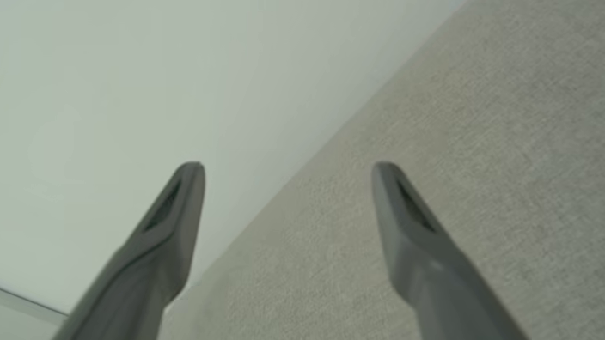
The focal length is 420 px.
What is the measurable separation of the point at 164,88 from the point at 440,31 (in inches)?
17.01

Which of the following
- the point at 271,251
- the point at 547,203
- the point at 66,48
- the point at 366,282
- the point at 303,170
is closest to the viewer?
the point at 547,203

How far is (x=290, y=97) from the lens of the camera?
660mm

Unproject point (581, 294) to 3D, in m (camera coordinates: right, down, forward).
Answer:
(0.114, 0.051, 0.177)

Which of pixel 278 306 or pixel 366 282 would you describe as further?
pixel 278 306

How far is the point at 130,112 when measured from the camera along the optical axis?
684 mm

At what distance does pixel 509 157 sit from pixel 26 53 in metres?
0.69

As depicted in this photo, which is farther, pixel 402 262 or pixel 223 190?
pixel 223 190

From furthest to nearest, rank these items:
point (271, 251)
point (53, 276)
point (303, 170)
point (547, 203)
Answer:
point (53, 276)
point (303, 170)
point (271, 251)
point (547, 203)

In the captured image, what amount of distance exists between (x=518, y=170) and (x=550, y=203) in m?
0.03

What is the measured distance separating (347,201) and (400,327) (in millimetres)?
137

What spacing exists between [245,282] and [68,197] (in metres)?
0.52

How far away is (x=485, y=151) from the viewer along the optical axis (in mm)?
259

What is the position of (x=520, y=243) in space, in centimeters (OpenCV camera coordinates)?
(10.6, 3.6, 21.0)

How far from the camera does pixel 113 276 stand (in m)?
0.07

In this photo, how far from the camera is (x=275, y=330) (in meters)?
0.35

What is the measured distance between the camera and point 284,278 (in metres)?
0.39

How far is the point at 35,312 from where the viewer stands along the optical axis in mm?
1003

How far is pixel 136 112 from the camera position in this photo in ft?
2.25

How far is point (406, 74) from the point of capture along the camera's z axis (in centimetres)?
41.2

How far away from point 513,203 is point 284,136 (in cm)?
50.4

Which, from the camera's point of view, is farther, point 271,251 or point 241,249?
point 241,249

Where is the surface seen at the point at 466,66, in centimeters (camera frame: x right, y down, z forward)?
(12.6, -8.0, 32.5)
